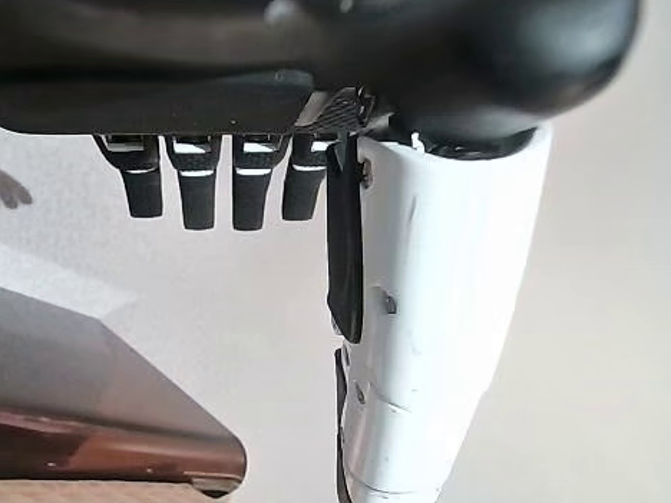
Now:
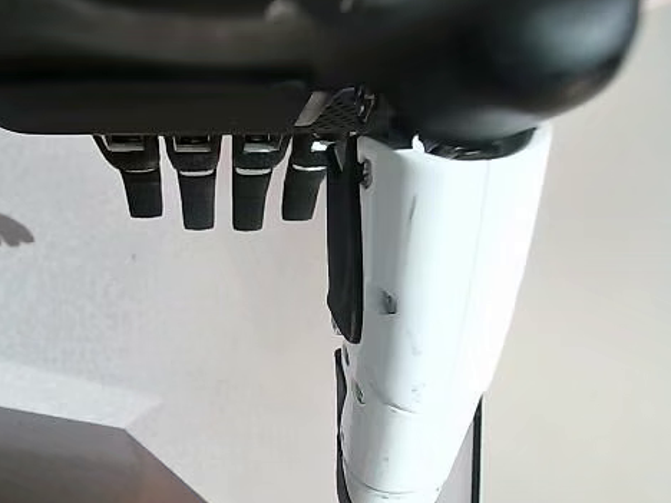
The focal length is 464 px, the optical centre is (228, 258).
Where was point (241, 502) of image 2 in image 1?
[209, 407]
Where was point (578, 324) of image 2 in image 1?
[563, 277]
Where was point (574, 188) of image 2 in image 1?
[581, 140]
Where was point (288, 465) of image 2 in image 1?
[260, 379]
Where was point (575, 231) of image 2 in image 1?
[575, 184]
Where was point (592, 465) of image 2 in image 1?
[556, 412]
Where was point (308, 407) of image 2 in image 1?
[285, 328]
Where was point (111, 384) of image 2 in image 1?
[86, 274]
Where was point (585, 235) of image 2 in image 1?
[585, 189]
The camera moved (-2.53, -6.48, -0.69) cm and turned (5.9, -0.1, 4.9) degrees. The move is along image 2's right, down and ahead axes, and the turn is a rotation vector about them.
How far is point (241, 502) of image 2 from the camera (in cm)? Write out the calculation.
In image 1: (209, 407)
Lens distortion: small
With the camera's turn undone = (209, 407) rotated by (-5.9, 0.1, -4.9) degrees = (224, 463)
Shift in y = 463 - 502 = -39 px
Pixels from centre = 463 - 258 = 205 px
Depth = (focal length * move down - pixels from centre * move ahead) / shift = (464 * (-6.48) - 205 * (-0.69)) / (-39) = (-3006.72 - (-141.45)) / (-39) = -2865.27 / (-39) = 73.5 cm
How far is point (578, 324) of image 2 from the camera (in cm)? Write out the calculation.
In image 1: (563, 277)
Lens distortion: small
With the camera's turn undone = (563, 277) rotated by (-5.9, 0.1, -4.9) degrees = (569, 296)
Shift in y = 296 - 324 = -28 px
Pixels from centre = 296 - 258 = 38 px
Depth = (focal length * move down - pixels from centre * move ahead) / shift = (464 * (-6.48) - 38 * (-0.69)) / (-28) = (-3006.72 - (-26.22)) / (-28) = -2980.5 / (-28) = 106.4 cm
